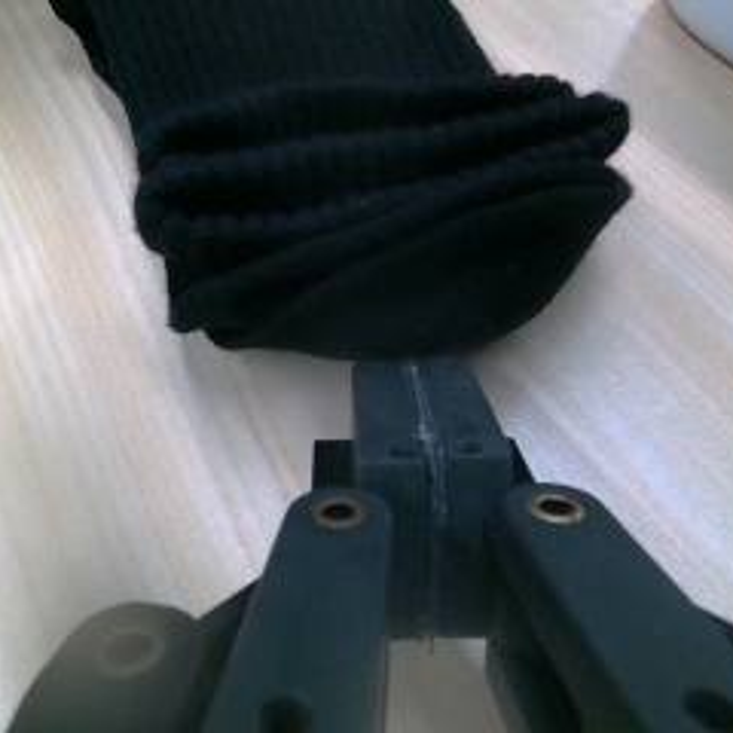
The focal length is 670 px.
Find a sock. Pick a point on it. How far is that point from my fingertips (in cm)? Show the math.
Where the fingertips would meet: pixel (399, 404), depth ≈ 11.2 cm
Sock: pixel (383, 190), depth ≈ 9.9 cm
Forward = object depth − fingertip depth = 9.9 − 11.2 = -1.3 cm
Right of the fingertips ≈ -0.3 cm
Down from the fingertips ≈ -3.3 cm
Straight-line distance = √(forward² + right² + down²) = √((-1.3)² + (-0.3)² + (-3.3)²) = 3.6 cm
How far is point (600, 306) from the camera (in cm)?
12.4
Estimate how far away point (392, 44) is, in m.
0.14
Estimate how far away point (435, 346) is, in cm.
9.9
